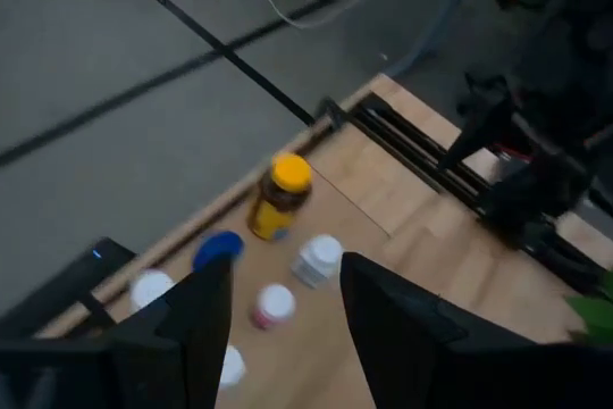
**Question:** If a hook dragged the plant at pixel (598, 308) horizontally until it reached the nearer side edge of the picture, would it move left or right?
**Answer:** right

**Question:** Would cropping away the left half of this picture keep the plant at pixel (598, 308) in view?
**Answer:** yes

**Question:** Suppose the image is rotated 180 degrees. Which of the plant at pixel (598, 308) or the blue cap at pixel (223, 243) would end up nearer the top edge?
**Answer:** the plant

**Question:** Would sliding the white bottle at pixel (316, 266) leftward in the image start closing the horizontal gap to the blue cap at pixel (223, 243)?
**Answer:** yes

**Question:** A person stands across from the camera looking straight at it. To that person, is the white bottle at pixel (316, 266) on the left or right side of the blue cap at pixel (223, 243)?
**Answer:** left

